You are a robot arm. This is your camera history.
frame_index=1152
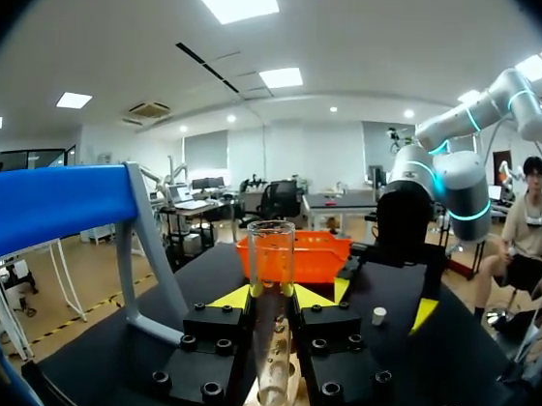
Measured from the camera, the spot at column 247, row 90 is 3.3 meters away.
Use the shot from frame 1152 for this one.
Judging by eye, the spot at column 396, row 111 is 3.6 meters from the camera.
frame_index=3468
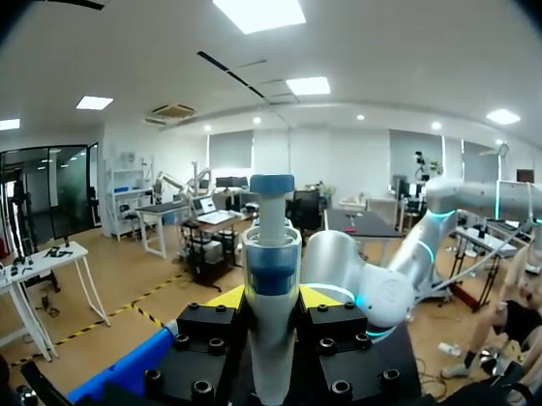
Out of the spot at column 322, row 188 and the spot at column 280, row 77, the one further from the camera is the spot at column 322, row 188.
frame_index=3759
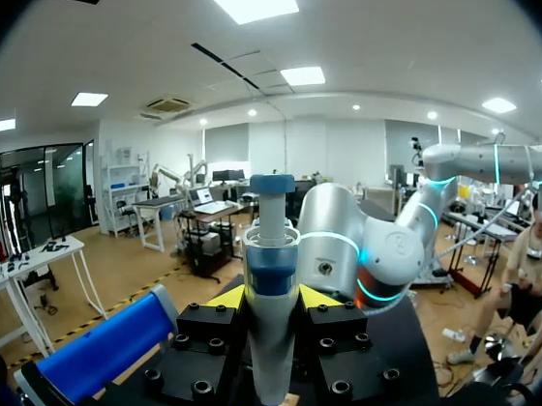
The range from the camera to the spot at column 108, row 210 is 3.4 meters.
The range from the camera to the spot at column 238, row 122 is 5.3 meters.
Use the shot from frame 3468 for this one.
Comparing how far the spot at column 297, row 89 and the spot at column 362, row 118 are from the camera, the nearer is the spot at column 297, row 89.
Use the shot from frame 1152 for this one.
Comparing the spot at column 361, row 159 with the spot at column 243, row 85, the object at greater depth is the spot at column 361, row 159.
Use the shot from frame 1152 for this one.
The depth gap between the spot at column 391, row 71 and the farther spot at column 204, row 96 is 1.1 meters.
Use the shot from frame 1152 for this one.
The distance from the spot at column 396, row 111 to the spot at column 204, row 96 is 4.0 meters.
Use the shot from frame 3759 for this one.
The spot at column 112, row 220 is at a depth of 3.3 meters.
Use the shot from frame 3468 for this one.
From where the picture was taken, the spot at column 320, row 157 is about 5.1 meters away.
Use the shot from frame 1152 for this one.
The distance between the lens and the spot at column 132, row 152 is 4.2 meters.
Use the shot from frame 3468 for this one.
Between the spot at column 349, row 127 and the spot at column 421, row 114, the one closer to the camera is the spot at column 421, row 114.
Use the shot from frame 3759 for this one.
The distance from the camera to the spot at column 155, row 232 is 3.5 meters.
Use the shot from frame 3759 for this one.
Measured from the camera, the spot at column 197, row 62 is 2.0 meters away.
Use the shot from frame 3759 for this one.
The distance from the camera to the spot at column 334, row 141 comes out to 4.9 meters.
